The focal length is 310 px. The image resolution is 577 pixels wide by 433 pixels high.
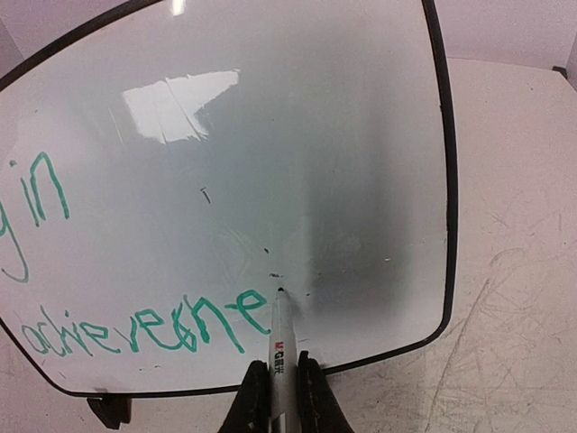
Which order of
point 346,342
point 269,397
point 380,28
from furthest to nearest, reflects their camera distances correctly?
point 346,342 → point 380,28 → point 269,397

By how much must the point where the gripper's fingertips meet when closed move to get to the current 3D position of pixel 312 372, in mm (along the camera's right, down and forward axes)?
(7, -6, -11)

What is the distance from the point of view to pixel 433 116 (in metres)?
0.12

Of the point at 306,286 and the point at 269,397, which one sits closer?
the point at 269,397

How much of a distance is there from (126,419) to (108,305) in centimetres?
11.9

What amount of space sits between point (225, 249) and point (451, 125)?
0.383 feet

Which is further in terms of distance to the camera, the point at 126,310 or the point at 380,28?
the point at 126,310

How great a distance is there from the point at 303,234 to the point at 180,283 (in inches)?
2.54

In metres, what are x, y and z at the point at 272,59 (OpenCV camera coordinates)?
(-0.004, -0.061, 0.108)

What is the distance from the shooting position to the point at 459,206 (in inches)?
9.64

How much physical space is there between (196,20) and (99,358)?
0.661 ft

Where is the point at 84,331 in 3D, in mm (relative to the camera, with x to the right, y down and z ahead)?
(-123, 70, 157)

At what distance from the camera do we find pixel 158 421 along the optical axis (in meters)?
0.19

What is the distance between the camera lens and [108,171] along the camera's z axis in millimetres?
120

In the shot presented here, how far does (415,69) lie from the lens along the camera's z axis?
0.11 meters

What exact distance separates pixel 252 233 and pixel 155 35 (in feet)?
0.31

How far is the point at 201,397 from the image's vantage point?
0.648 ft

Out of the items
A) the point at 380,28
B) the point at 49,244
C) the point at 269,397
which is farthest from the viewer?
the point at 49,244

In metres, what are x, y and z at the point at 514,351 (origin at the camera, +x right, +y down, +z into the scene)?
(0.169, 0.097, 0.168)

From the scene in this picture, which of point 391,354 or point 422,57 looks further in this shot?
point 391,354

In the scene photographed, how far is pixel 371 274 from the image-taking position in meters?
0.15

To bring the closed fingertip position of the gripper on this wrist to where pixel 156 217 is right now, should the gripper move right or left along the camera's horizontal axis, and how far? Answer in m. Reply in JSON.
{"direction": "left", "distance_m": 0.058}

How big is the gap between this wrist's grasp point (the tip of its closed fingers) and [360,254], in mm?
69

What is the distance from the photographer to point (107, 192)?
0.12 metres

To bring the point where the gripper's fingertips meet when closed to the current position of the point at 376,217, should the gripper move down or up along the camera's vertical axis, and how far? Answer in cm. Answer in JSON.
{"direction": "up", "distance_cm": 5.2}

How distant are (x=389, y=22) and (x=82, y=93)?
0.13 meters

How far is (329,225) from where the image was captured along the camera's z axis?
0.447 feet
